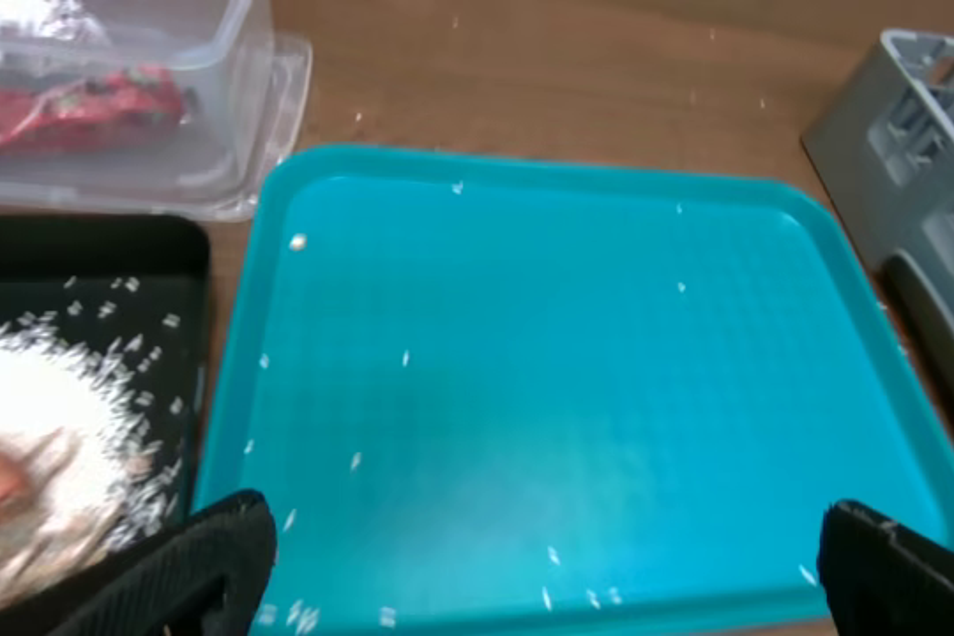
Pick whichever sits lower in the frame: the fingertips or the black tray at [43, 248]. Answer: the fingertips
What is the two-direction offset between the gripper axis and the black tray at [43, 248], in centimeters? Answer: 25.7 centimeters left, 2.2 centimeters down
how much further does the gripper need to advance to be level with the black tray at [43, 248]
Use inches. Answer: 8.0 inches
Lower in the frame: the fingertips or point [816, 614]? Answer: point [816, 614]
